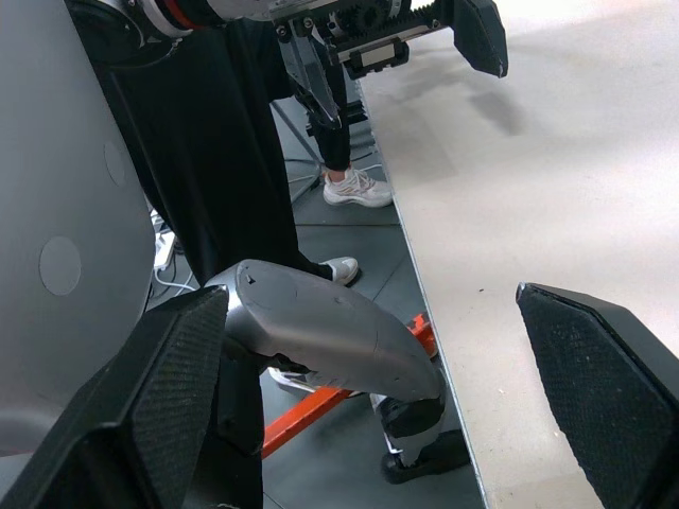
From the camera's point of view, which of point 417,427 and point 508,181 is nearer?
point 508,181

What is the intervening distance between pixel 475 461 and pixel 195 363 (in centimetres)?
7.5

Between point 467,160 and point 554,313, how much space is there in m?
0.122

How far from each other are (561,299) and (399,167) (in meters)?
0.131

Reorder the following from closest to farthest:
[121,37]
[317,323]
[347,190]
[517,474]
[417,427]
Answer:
1. [517,474]
2. [121,37]
3. [317,323]
4. [417,427]
5. [347,190]

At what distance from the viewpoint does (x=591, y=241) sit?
0.142m

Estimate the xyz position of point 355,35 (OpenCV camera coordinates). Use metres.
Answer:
(0.011, -0.115, 0.220)

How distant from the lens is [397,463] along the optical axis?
2.619 feet

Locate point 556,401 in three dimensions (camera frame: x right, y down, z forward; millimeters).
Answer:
(46, 31, 86)

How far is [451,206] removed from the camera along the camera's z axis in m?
0.175

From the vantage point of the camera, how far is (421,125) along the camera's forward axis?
222mm

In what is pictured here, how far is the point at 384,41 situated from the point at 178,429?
0.712 feet

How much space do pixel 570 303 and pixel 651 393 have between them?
25 mm

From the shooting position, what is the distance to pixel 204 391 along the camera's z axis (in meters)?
0.084

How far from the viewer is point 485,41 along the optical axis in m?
0.182

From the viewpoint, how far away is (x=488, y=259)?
0.150 meters

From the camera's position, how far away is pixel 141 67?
0.348m

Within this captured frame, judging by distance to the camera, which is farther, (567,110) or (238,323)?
(238,323)

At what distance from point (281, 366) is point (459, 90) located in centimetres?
28.0

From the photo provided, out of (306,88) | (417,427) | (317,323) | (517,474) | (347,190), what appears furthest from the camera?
(347,190)

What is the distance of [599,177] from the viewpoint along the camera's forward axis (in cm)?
16.2

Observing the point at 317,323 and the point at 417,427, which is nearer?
the point at 317,323

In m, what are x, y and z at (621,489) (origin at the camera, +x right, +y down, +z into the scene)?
(0.046, 0.038, 0.067)
